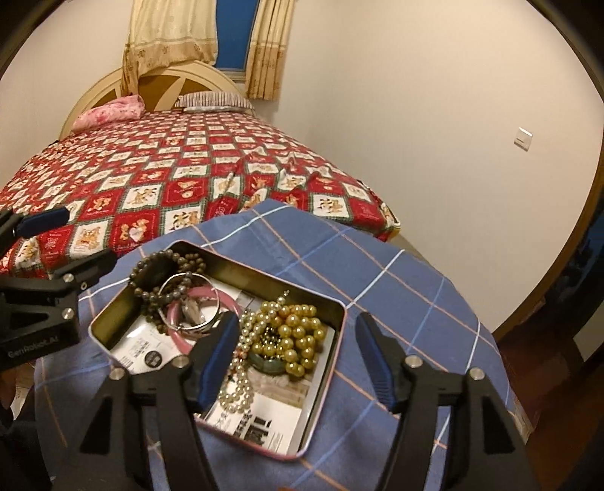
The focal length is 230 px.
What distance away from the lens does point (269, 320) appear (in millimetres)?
194

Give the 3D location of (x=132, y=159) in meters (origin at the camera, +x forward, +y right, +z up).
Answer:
(0.531, -0.494, 0.299)

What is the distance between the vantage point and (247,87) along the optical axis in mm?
1654

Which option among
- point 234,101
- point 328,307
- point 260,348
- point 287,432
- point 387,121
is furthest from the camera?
point 234,101

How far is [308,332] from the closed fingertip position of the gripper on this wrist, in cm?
7.7

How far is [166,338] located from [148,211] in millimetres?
256

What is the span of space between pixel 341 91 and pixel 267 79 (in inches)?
26.74

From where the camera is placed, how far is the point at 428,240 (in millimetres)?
1234

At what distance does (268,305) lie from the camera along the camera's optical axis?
0.202 meters

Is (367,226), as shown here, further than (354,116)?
No

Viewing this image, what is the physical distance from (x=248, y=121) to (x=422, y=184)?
1.115m

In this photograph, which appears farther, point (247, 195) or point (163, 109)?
point (163, 109)

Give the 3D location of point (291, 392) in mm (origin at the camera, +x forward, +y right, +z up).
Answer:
(181, -3, -120)

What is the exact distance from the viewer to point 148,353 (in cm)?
17.6

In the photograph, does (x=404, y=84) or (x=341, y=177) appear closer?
(x=341, y=177)

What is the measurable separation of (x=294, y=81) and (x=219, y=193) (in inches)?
84.85

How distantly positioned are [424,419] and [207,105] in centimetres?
195.3

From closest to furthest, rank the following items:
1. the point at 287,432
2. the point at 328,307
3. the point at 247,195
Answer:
the point at 287,432
the point at 328,307
the point at 247,195

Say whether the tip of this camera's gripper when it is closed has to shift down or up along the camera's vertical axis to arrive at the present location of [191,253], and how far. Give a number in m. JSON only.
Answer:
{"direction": "up", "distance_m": 0.041}

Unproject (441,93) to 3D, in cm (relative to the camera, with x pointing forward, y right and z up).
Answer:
(87.0, 84.6, 94.2)

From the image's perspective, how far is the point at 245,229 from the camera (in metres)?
0.327

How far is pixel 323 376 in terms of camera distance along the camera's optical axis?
19.1 centimetres

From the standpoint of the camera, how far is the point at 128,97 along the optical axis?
113.9 cm

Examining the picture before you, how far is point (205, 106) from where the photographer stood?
1399 mm

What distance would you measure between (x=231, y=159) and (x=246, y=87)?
5.584ft

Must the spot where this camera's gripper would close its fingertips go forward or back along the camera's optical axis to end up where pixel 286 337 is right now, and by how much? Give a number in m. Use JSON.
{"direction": "forward", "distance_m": 0.058}

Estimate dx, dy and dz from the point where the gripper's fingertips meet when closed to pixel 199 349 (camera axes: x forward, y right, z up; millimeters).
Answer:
(-48, -39, 0)
